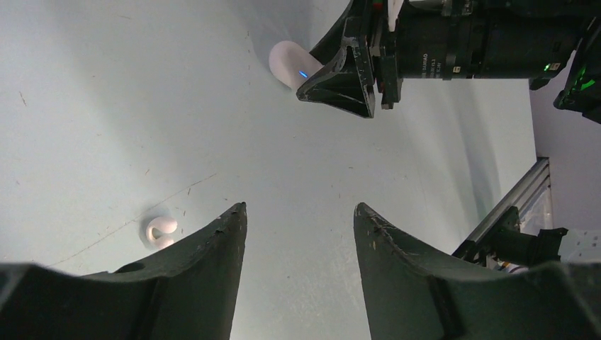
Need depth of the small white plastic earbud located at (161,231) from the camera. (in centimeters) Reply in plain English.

The distance between the lens and the small white plastic earbud located at (161,231) is 24.9 cm.

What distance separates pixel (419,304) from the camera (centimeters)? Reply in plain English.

Pixel (419,304) has a depth from the camera of 6.6 cm.

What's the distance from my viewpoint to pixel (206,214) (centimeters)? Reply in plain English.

The estimated depth of pixel (206,214) from the camera is 27.7 cm.

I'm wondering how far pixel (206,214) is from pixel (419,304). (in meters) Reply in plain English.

The real-world distance between pixel (419,304) and pixel (206,214) is approximately 0.240 m.

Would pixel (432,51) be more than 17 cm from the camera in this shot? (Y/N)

Y

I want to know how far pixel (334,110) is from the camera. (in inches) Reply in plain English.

Measured from the camera, pixel (334,110) is 14.0 in away.

